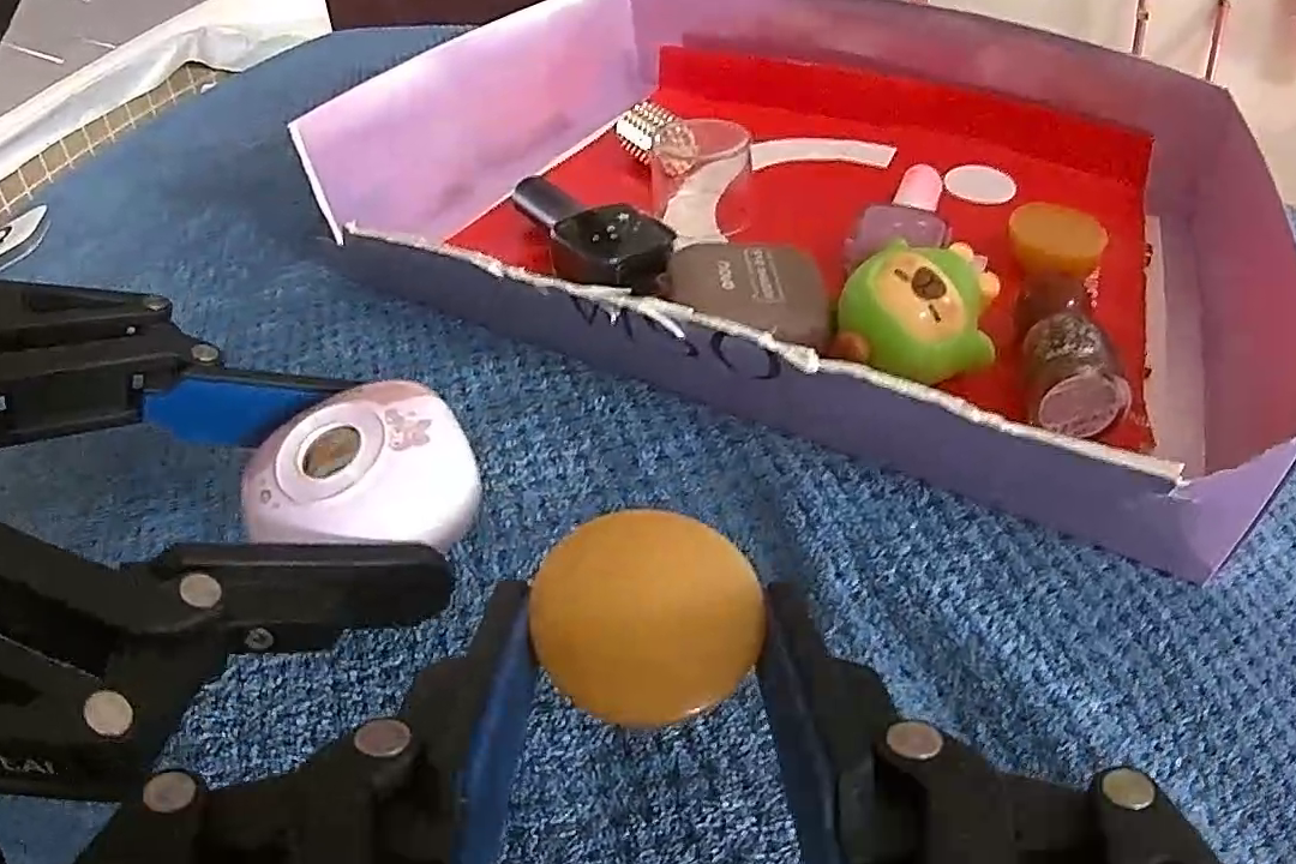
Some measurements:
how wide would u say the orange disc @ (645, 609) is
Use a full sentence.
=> The true width of the orange disc @ (645, 609) is 3.6 cm.
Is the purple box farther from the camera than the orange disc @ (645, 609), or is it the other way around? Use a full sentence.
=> Depth comparison of the purple box and the orange disc @ (645, 609): the farther is the purple box.
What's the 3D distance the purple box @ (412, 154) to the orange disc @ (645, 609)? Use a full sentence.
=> The straight-line distance between the purple box @ (412, 154) and the orange disc @ (645, 609) is 24.1 cm.
